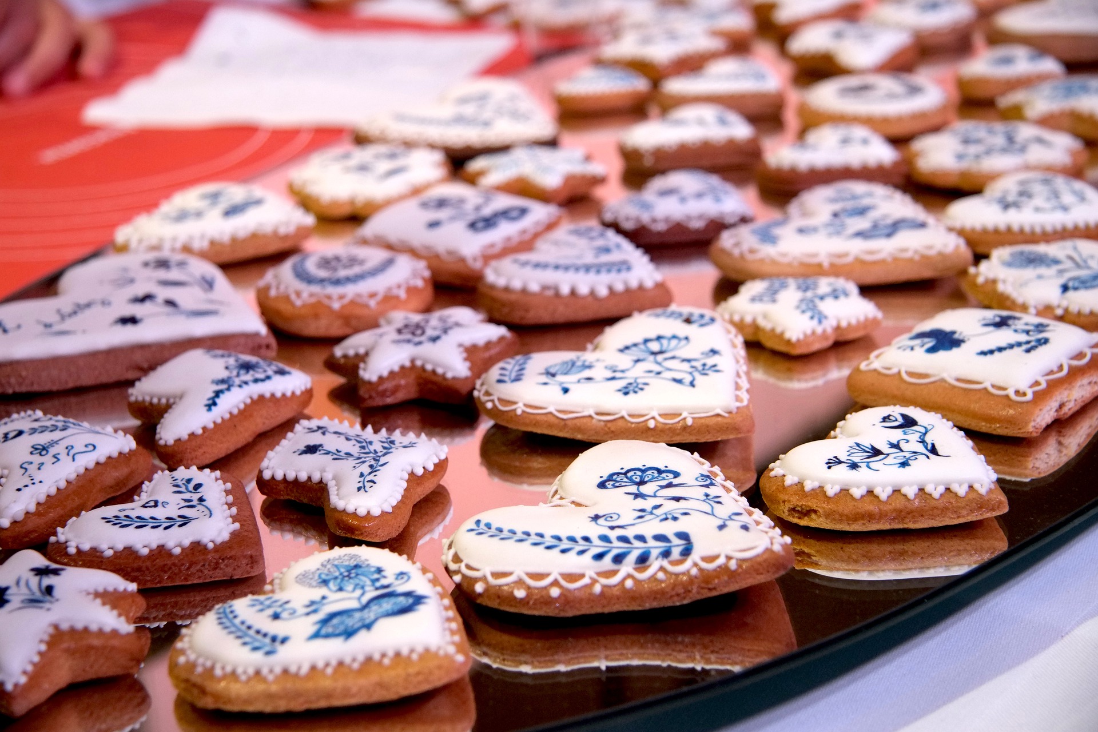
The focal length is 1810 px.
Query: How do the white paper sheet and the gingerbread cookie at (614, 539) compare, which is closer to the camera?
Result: The gingerbread cookie.
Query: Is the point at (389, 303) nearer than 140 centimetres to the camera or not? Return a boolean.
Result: True
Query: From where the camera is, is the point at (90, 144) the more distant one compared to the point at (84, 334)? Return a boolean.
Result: True
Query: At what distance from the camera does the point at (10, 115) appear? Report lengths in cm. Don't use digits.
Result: Ninety-five centimetres.
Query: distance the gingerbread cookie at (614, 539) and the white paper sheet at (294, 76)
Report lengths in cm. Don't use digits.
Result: Sixty centimetres.
